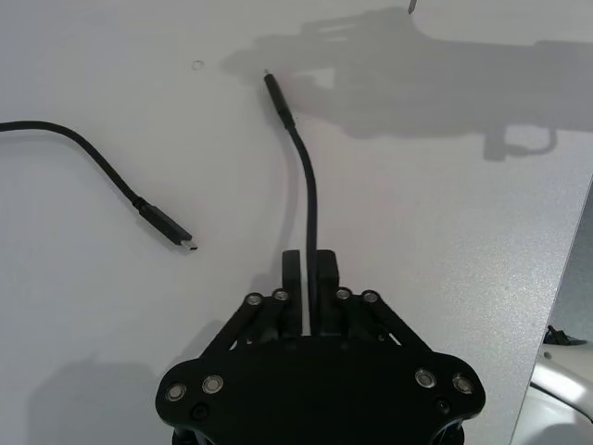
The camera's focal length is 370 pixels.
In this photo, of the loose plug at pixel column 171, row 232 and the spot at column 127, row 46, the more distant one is the spot at column 127, row 46.
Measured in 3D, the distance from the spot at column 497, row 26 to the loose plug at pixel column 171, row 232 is 25.7 centimeters.
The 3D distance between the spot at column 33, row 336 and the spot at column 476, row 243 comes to 21.6 centimeters.
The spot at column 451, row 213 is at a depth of 19.3 centimeters.
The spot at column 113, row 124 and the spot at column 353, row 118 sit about 13.9 centimeters from each other.
